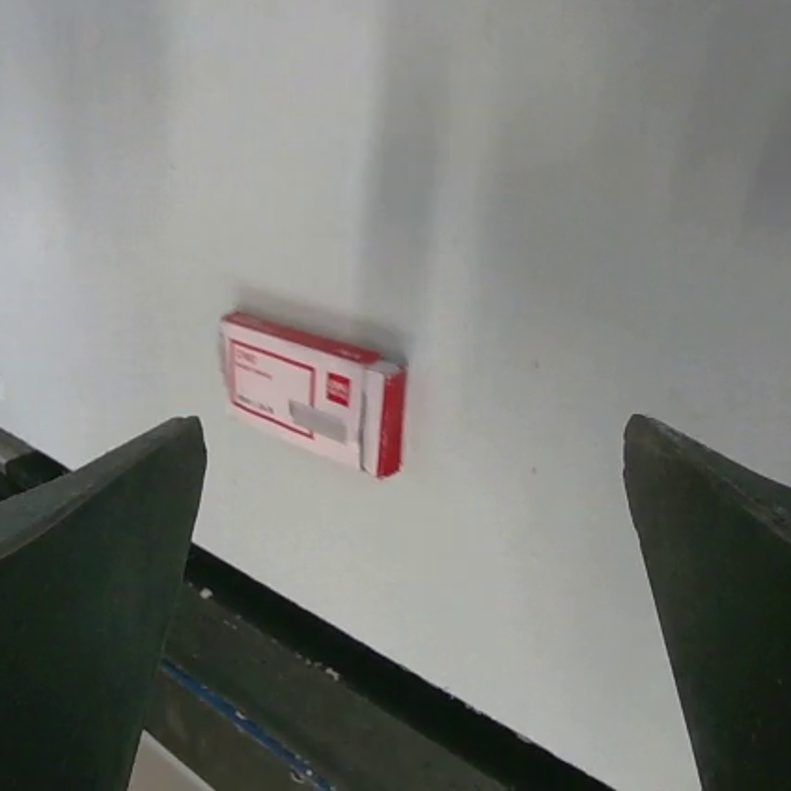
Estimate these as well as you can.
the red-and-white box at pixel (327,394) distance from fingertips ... 95 mm
